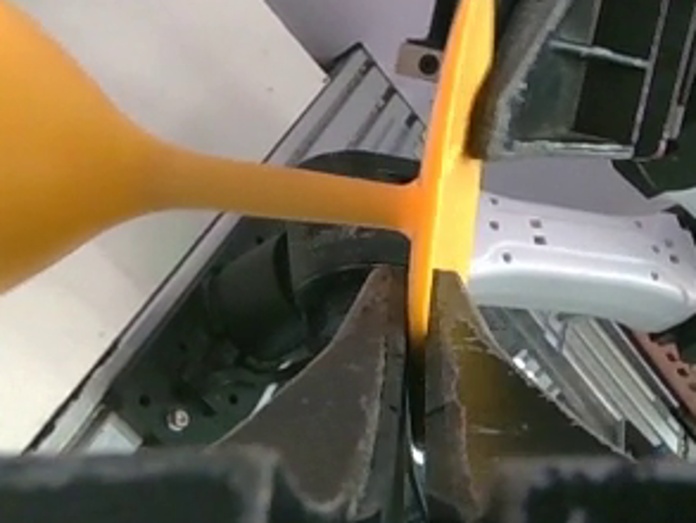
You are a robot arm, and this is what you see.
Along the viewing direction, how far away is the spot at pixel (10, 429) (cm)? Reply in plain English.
The z-distance from the camera to the spot at pixel (10, 429) is 43.4 cm.
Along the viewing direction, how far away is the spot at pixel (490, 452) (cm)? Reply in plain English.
The z-distance from the camera to the spot at pixel (490, 452) is 7.9 cm.
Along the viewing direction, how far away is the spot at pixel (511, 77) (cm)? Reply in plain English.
The z-distance from the camera to the spot at pixel (511, 77) is 16.6 cm.
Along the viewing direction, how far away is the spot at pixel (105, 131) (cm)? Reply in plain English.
The z-distance from the camera to the spot at pixel (105, 131) is 15.2 cm.
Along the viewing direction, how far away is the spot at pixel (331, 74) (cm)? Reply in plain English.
The z-distance from the camera to the spot at pixel (331, 74) is 75.1 cm.
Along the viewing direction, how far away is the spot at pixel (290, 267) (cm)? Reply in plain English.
The z-distance from the camera to the spot at pixel (290, 267) is 46.9 cm.
